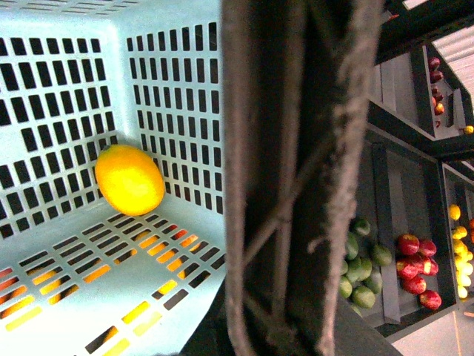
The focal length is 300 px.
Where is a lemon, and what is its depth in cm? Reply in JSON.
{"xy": [129, 180], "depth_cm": 28.1}
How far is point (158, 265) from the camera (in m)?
0.26
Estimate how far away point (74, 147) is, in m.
0.29
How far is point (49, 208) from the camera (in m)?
0.28
